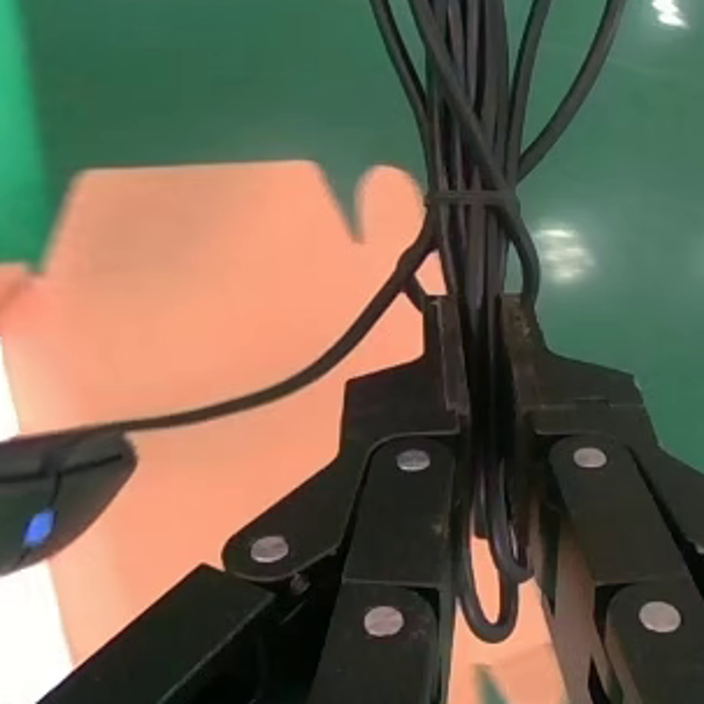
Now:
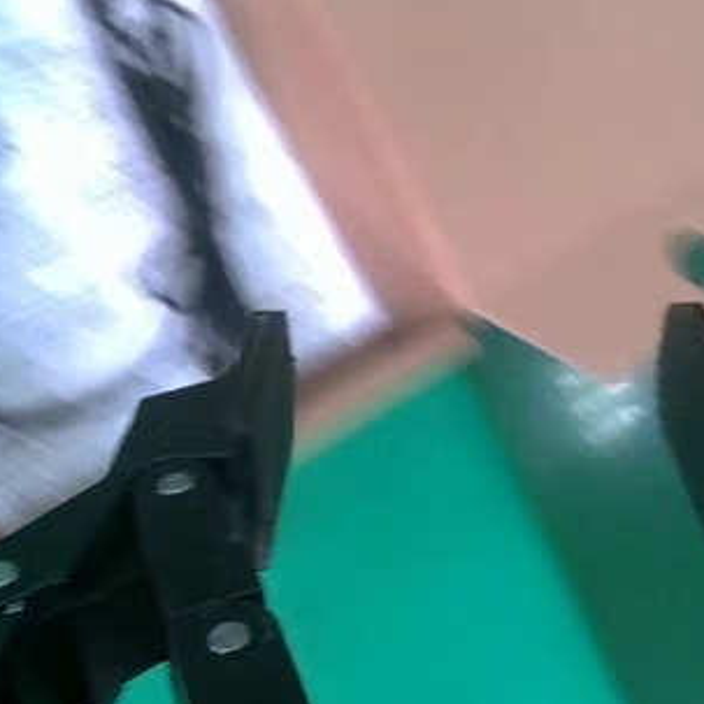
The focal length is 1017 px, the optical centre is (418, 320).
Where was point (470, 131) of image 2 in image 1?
hidden
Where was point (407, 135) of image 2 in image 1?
hidden
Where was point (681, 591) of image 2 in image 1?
out of view
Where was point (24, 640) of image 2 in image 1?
on the gripper
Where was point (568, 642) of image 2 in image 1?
out of view
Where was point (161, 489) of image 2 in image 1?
on the gripper
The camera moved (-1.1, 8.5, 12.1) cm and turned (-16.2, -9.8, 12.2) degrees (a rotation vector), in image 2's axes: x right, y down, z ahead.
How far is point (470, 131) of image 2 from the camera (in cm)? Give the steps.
Match in image 1: hidden, so can't triangulate
Estimated depth: about 34.4 cm
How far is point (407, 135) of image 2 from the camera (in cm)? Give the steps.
Match in image 1: hidden, so can't triangulate
Estimated depth: about 33.4 cm
